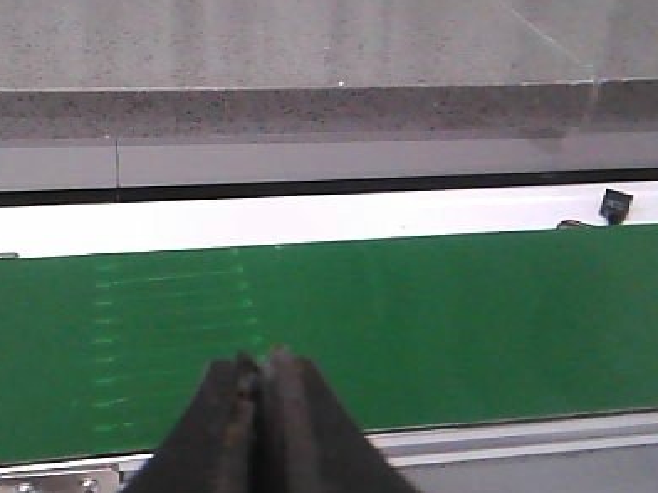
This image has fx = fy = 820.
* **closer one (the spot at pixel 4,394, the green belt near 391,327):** The spot at pixel 4,394
